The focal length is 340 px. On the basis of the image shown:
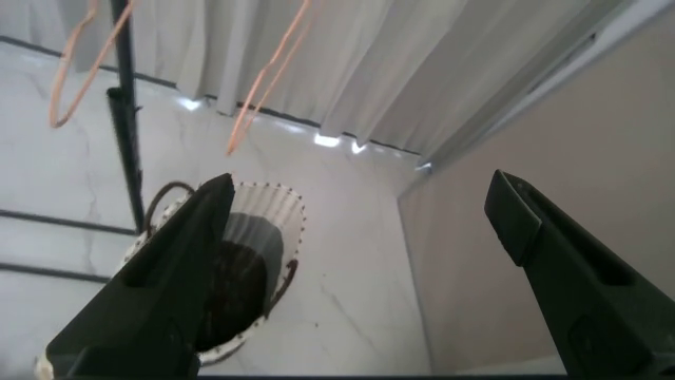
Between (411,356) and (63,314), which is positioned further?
(411,356)

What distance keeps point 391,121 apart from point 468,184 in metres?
0.53

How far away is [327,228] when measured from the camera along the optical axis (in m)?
1.42

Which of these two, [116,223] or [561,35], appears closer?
[116,223]

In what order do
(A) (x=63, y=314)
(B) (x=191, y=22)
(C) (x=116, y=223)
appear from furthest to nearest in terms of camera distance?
(B) (x=191, y=22) > (C) (x=116, y=223) > (A) (x=63, y=314)

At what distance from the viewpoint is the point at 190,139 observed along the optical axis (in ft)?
4.51

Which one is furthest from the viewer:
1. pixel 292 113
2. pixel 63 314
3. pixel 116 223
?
pixel 292 113

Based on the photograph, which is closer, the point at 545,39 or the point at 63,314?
the point at 63,314

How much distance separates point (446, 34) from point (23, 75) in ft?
5.15

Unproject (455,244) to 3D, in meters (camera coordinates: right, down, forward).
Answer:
(0.470, 0.213, 1.324)

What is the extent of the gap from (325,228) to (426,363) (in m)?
0.65

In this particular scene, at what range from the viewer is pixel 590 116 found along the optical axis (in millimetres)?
1004

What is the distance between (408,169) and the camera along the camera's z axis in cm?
181.4

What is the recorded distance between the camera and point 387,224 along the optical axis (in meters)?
1.57

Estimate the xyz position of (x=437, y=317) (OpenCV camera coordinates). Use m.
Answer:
(0.400, 0.495, 1.318)

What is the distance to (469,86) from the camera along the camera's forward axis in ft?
5.02

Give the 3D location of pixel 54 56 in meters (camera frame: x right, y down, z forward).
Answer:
(-1.081, -0.514, 1.304)

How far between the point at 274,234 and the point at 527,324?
80.8 centimetres

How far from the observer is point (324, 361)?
1146mm

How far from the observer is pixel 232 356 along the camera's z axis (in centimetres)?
104.1

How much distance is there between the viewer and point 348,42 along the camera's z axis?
1.32 m

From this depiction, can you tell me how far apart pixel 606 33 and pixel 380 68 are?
2.581 ft

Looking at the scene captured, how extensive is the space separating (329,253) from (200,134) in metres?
0.72
